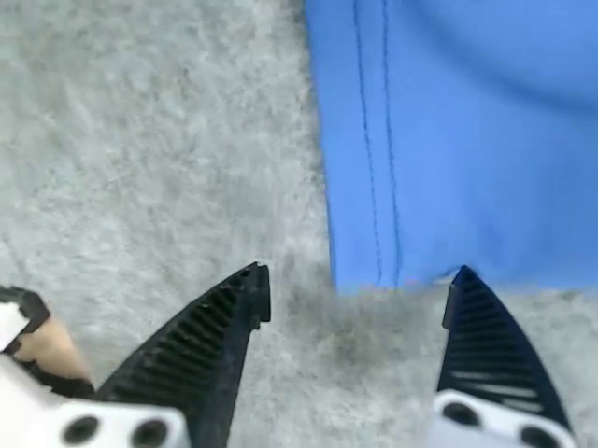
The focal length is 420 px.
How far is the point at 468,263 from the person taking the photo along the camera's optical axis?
12.5 cm

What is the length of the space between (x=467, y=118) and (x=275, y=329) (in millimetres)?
93

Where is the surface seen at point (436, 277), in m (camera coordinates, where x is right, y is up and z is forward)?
(0.043, -0.018, 0.129)

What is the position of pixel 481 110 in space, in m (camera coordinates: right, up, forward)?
(0.046, 0.027, 0.105)

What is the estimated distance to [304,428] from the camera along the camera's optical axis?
0.583ft

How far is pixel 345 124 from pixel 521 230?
0.189 feet

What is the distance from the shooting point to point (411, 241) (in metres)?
0.124

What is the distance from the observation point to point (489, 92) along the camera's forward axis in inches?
4.03

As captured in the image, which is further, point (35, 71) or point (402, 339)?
point (402, 339)

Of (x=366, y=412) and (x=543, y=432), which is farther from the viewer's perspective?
(x=366, y=412)

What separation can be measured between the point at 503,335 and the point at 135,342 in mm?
130

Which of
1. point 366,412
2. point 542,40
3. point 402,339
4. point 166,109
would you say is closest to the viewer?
point 542,40

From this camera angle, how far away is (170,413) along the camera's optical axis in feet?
0.244

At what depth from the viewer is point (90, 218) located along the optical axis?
0.136m

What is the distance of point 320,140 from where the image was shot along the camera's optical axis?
0.371 ft

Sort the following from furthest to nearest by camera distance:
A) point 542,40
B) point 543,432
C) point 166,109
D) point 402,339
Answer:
1. point 402,339
2. point 166,109
3. point 542,40
4. point 543,432

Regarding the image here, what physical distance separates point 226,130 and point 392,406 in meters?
0.121

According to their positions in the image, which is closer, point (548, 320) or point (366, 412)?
point (548, 320)

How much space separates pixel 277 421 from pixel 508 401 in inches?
4.80

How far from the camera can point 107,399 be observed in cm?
7.9

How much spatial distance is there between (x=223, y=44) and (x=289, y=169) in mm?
36

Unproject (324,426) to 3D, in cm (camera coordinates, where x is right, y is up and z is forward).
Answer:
(1.3, -8.5, 17.5)

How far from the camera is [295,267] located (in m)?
0.136
